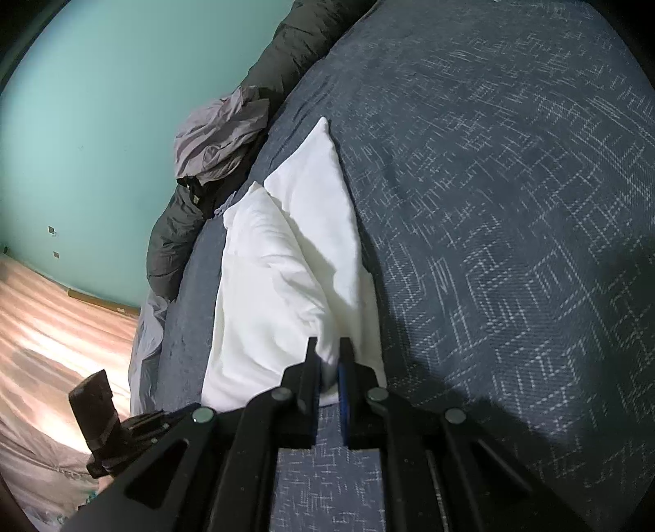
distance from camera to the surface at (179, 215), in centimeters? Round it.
approx. 91 centimeters

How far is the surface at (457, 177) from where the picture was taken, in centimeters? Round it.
approx. 12 centimeters

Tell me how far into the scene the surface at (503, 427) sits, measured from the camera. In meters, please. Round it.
approx. 0.07 meters

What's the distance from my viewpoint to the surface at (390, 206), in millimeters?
approx. 159 millimeters

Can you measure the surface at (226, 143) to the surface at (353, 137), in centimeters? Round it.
approx. 58 centimeters

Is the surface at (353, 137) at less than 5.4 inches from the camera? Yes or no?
no

